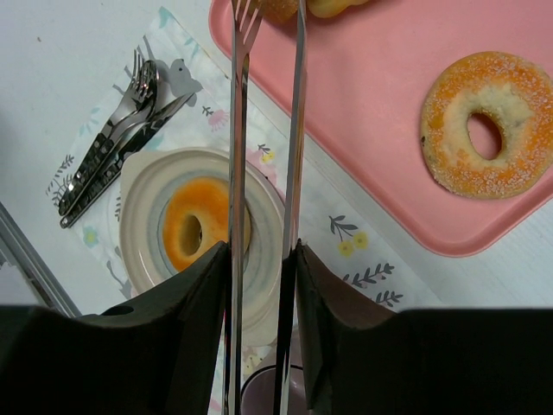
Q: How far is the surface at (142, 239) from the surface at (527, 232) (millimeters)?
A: 348 mm or so.
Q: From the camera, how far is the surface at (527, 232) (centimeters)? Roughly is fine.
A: Roughly 25 cm from the viewpoint.
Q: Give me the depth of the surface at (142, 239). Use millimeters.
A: It's roughly 359 mm from the lens.
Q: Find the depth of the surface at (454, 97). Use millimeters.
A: The camera is 223 mm from the surface at (454, 97).
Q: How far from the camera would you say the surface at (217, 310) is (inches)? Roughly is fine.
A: 5 in, roughly.
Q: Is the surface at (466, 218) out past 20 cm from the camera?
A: yes
